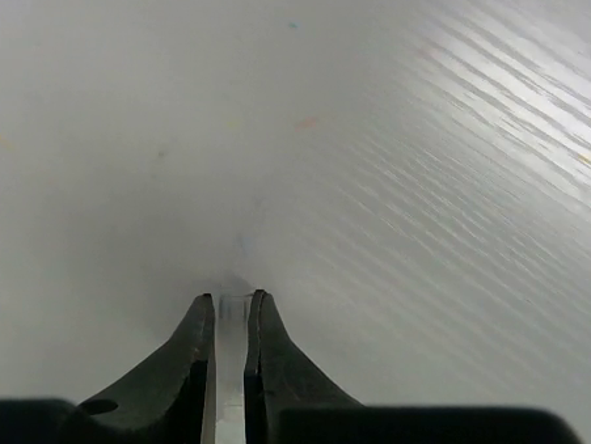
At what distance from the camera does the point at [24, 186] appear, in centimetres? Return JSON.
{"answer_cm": 15.6}
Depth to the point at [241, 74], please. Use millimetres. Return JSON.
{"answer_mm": 150}
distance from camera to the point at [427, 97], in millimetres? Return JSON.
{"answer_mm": 149}
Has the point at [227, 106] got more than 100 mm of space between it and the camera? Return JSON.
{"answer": true}
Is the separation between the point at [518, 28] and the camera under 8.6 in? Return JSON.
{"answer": true}
